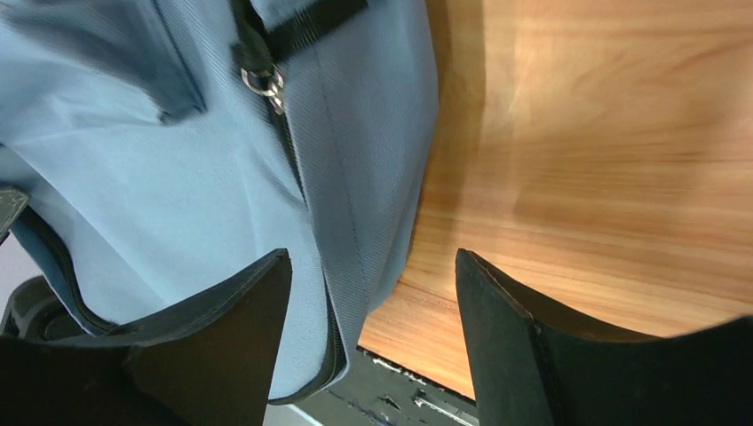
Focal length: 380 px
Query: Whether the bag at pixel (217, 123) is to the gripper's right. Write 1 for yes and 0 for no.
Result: 0
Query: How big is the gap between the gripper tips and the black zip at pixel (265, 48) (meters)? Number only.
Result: 0.080
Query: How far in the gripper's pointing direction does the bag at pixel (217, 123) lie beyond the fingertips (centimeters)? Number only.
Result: 3.7
